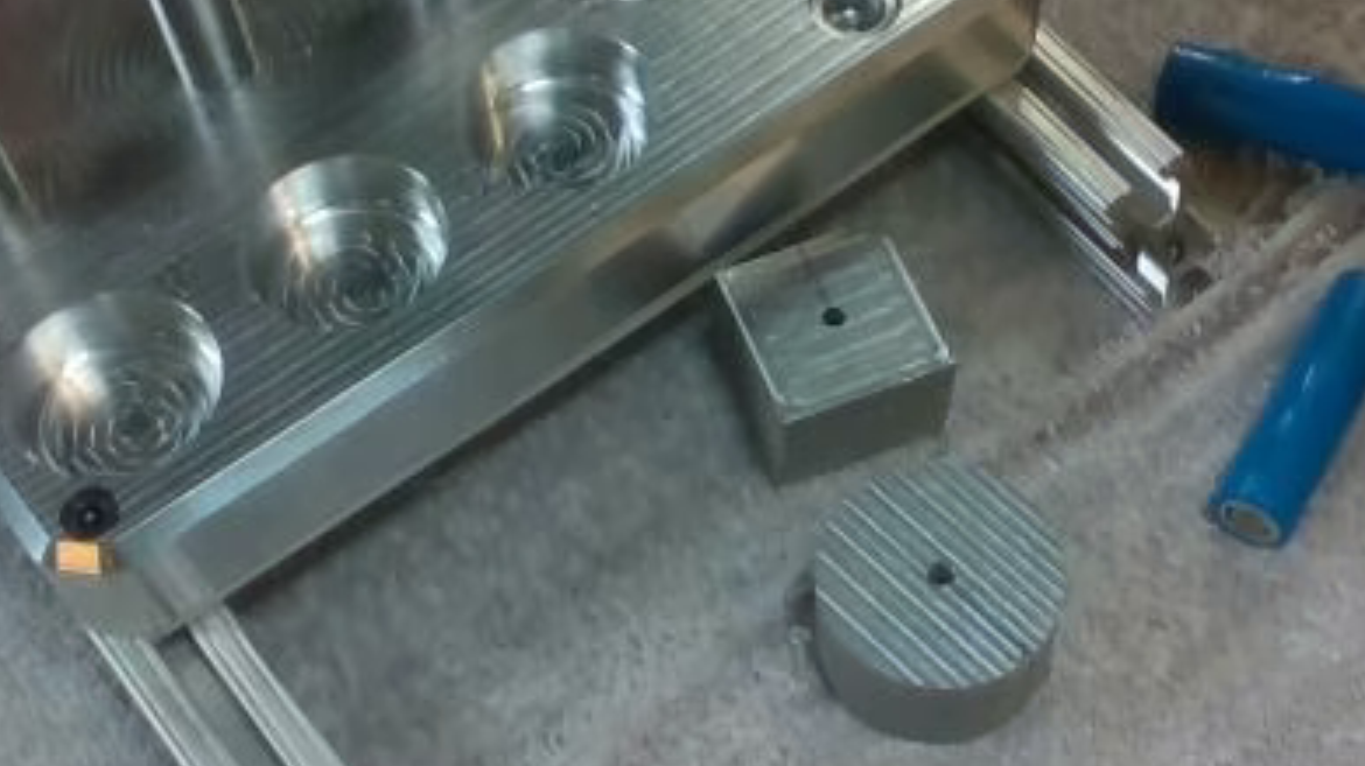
Input: Which half of the photo could be discarded by mistake without losing the blue cylinder at 1300,435, right or left?
a. right
b. left
Output: b.
Input: With columns numbered from the left edge, is the column shift that would bring the blue cylinder at 1300,435 to the centre positive or negative?
a. positive
b. negative
Output: b.
